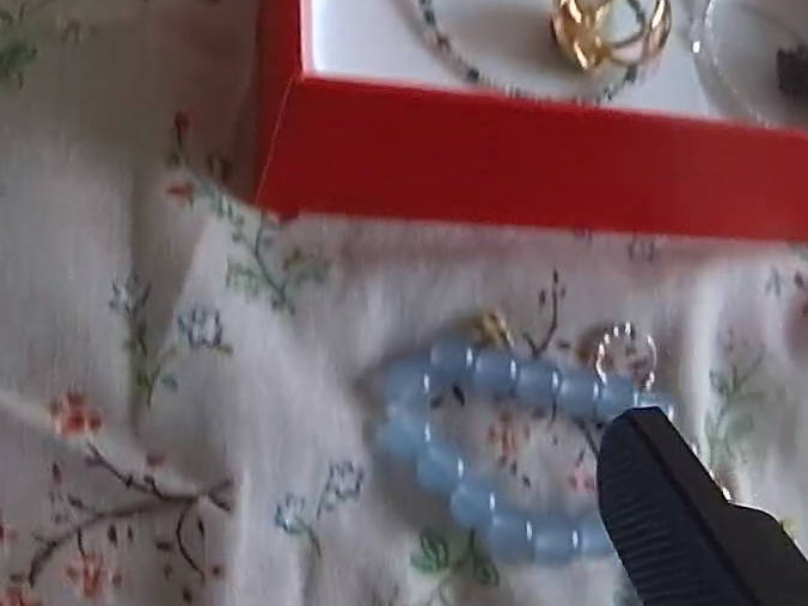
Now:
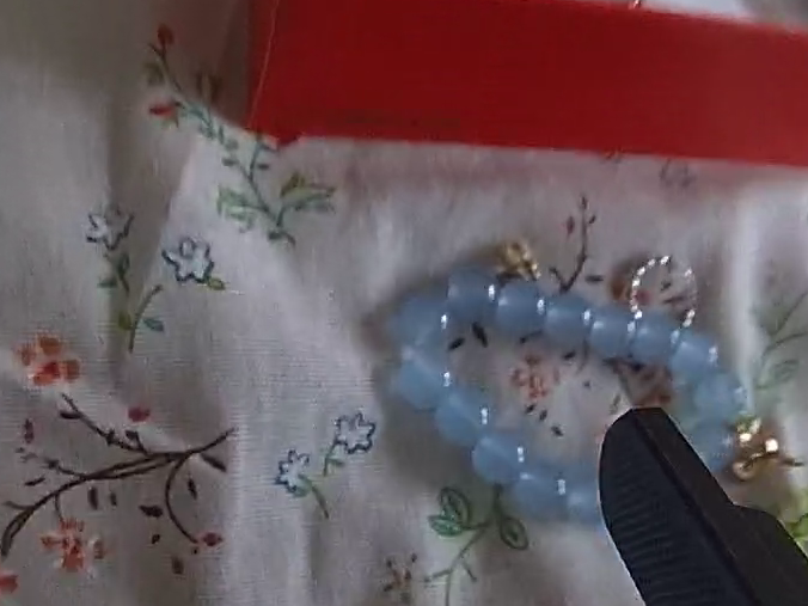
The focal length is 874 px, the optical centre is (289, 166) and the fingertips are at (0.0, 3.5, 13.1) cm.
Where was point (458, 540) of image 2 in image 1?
[436, 577]
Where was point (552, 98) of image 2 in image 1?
[528, 185]
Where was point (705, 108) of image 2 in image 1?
[669, 193]
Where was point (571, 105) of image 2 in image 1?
[546, 191]
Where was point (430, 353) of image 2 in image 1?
[413, 411]
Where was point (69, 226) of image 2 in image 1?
[95, 293]
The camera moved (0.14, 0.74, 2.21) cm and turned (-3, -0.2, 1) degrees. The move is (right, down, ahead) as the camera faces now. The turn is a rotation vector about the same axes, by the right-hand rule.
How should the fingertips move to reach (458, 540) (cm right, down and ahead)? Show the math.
Match in image 1: (436, 577)
Lens distortion: too large to triangulate
Estimated depth ≈ 15.9 cm
Right of the camera ≈ 3.3 cm
Down from the camera ≈ 7.4 cm
Offset = (right, down, depth) − fingertips = (3.3, 7.4, 15.9) − (0.0, 3.5, 13.1) = (3.3, 3.9, 2.8) cm
Between the fingers? no
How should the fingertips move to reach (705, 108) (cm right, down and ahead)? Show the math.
Match in image 1: (669, 193)
Lens distortion: too large to triangulate
Estimated depth ≈ 17.8 cm
Right of the camera ≈ 9.2 cm
Down from the camera ≈ -1.3 cm
Offset = (right, down, depth) − fingertips = (9.2, -1.3, 17.8) − (0.0, 3.5, 13.1) = (9.2, -4.8, 4.7) cm
Between the fingers? no
